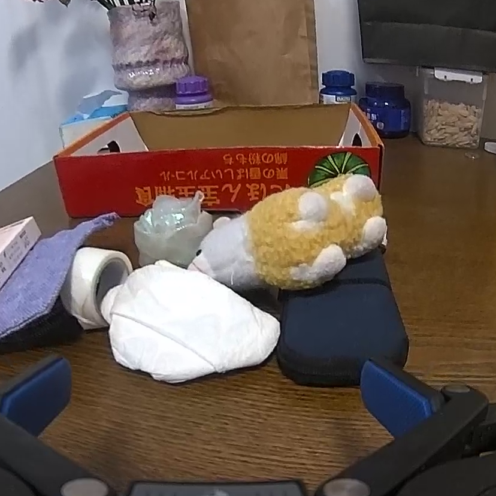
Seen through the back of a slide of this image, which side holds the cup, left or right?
right
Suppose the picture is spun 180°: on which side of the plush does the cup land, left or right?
right
